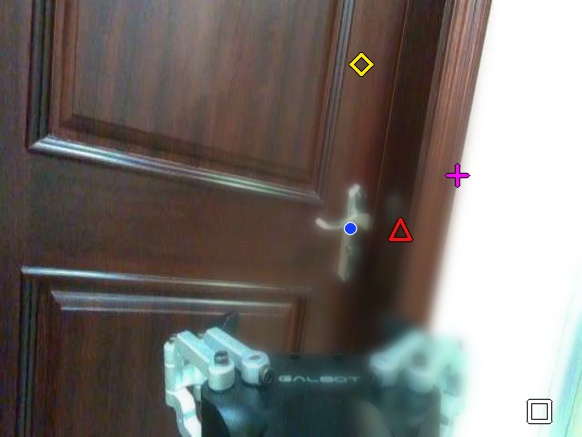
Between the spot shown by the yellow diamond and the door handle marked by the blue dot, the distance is 225 millimeters.
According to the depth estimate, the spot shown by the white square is 747 millimeters from the camera.
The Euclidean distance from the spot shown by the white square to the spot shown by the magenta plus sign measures 602 millimeters.
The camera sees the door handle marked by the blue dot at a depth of 555 millimeters.
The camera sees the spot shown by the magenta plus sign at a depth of 496 millimeters.
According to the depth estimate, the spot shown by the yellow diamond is 533 millimeters from the camera.
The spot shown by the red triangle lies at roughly 518 millimeters from the camera.
